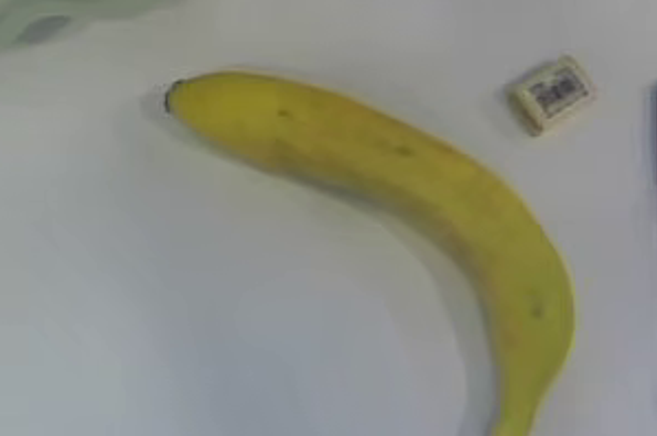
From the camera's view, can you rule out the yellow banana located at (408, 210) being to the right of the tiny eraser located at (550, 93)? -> yes
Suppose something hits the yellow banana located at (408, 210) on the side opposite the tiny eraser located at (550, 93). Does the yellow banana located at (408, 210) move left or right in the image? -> right
